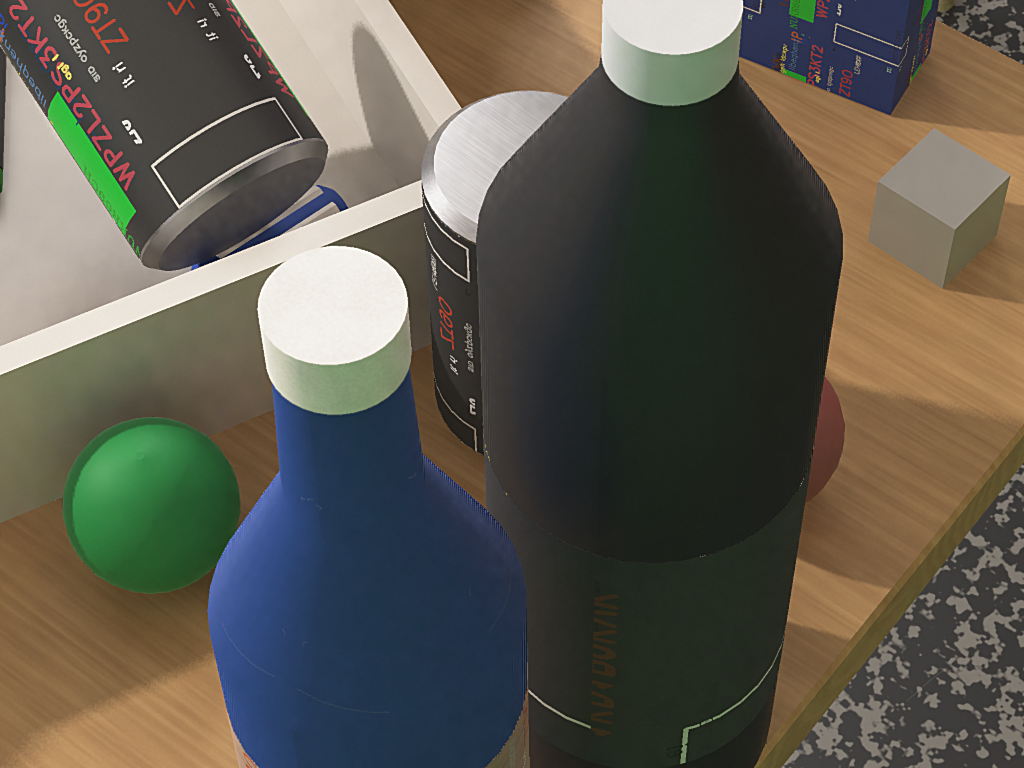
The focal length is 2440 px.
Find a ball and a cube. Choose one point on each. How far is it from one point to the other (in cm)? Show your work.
Ball: at (151, 505), depth: about 75.8 cm
Cube: at (938, 207), depth: about 84.8 cm
Gap across the image: about 27.8 cm
Depth gap = 84.8 - 75.8 = 9.0 cm
Distance = sqrt(gap across the image^2 + depth gap^2) = sqrt(27.8^2 + 9.0^2) = 29.2 cm
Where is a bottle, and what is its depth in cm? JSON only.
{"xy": [363, 556], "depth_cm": 53.2}
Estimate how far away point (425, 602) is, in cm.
54.5
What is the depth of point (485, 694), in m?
0.567
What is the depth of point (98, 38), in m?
0.792
